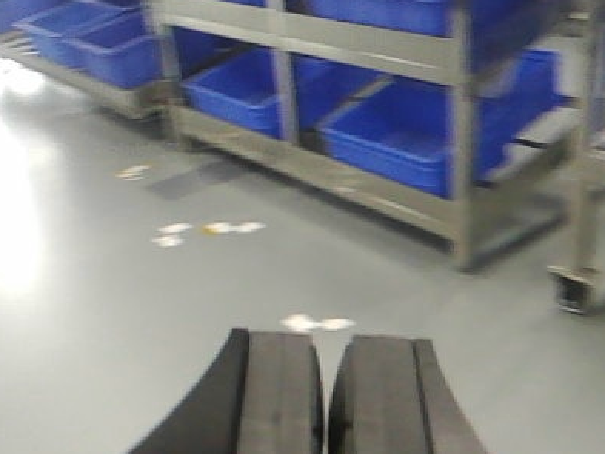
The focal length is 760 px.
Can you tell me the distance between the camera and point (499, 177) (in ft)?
6.198

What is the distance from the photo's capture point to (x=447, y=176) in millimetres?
1822

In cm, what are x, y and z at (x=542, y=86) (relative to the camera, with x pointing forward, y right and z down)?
(206.9, 65.7, -38.2)

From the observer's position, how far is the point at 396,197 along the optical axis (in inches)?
75.73

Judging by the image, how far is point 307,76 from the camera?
2.182 m

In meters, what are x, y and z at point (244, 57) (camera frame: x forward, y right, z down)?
(2.550, -0.190, -0.567)

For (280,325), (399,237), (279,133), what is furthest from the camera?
(279,133)

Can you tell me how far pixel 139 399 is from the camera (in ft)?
4.937

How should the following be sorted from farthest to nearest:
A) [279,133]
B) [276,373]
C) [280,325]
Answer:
[279,133], [280,325], [276,373]

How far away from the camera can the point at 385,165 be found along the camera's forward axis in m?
1.934

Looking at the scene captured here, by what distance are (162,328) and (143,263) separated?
0.320 m

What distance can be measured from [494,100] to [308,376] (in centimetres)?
190.3

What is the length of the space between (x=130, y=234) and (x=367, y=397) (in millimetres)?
2100

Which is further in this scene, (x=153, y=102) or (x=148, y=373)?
(x=153, y=102)

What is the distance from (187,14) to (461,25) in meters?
1.064

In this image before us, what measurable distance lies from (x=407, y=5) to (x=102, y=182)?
1.241 metres

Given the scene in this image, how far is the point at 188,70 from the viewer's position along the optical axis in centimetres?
261.4

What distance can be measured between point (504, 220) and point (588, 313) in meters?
0.460

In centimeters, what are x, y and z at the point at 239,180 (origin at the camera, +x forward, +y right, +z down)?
(243.2, -19.5, -14.8)

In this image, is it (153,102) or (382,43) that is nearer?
(382,43)

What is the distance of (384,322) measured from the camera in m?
1.667

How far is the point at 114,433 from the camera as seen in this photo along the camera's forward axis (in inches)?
56.02

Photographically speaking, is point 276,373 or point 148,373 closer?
point 276,373
